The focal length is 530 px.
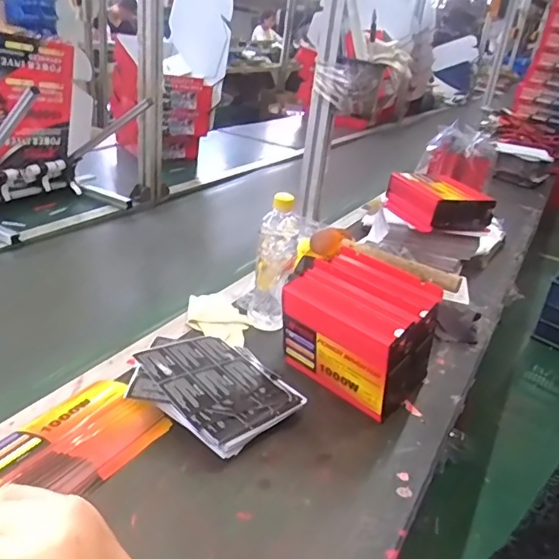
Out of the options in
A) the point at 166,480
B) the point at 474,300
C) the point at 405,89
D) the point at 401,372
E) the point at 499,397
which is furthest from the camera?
the point at 405,89

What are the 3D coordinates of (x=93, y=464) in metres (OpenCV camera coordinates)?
(-0.191, 0.190, 0.542)

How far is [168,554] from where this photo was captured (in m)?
0.491

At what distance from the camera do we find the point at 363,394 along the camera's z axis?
0.669 metres

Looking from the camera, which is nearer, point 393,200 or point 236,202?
point 393,200

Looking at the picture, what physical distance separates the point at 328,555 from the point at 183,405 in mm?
218

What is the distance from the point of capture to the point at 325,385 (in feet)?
2.360

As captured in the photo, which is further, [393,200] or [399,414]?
[393,200]

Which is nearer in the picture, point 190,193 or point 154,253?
point 154,253

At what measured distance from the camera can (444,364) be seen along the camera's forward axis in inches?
31.66

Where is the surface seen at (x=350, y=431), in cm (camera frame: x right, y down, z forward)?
(8.8, 18.9, 65.7)

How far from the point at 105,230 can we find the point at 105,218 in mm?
27

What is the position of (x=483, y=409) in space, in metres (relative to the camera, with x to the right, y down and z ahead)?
(0.679, 0.433, 1.756)

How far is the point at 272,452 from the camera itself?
0.605 meters

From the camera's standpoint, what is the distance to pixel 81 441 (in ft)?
1.787

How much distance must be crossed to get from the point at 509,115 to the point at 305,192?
1351mm

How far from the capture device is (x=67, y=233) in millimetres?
1074

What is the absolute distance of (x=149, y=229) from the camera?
118.5 cm

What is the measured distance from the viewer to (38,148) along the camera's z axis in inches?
46.02

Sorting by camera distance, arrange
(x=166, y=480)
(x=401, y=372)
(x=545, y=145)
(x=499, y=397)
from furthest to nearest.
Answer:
(x=545, y=145) → (x=499, y=397) → (x=401, y=372) → (x=166, y=480)

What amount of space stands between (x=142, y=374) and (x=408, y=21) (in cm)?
208.1

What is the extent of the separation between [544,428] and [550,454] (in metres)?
0.096

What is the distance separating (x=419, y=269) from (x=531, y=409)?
117.8 cm
